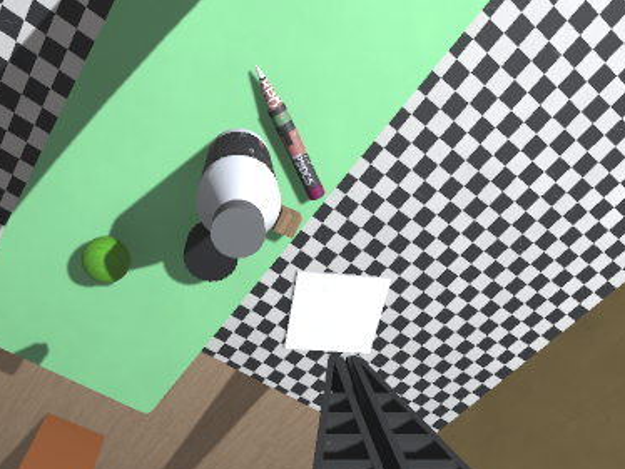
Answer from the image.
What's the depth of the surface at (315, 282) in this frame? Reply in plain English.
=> The surface at (315, 282) sits 43.5 cm from the camera.
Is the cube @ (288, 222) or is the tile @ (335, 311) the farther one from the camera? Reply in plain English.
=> Ranking the cube @ (288, 222) and the tile @ (335, 311) by depth, the farther comes out as the tile.
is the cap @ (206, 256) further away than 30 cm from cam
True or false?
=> true
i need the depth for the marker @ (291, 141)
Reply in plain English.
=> The distance from the camera to the marker @ (291, 141) is 36.4 cm.
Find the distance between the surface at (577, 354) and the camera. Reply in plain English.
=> The range from the camera to the surface at (577, 354) is 60.3 cm.
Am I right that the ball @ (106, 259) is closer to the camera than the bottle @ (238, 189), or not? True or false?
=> false
